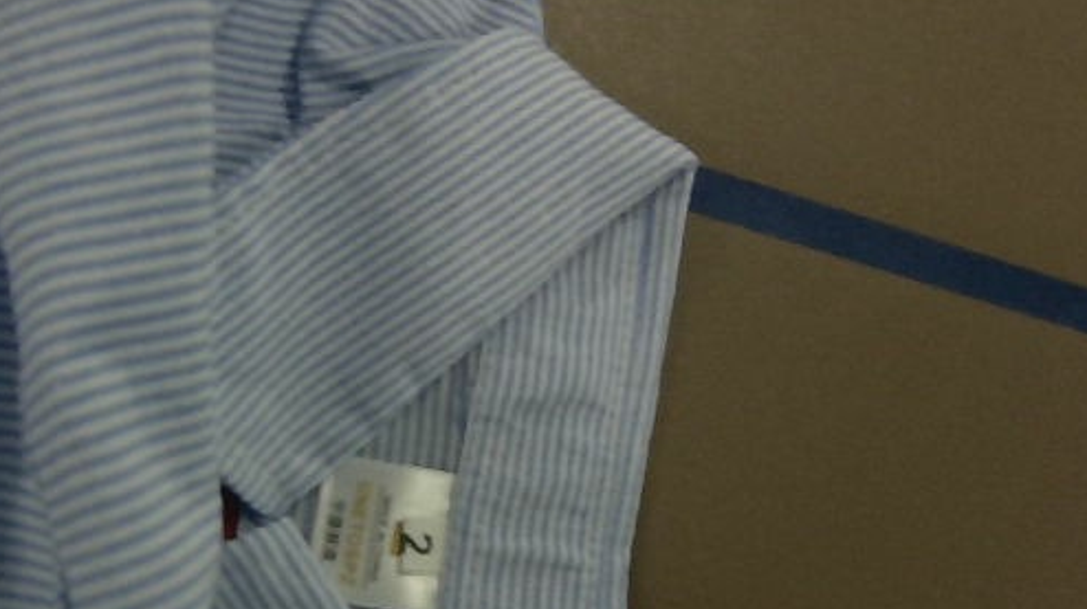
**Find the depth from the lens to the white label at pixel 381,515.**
Around 18.0 cm.

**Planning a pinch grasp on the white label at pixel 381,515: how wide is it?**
It's about 2.3 cm across.

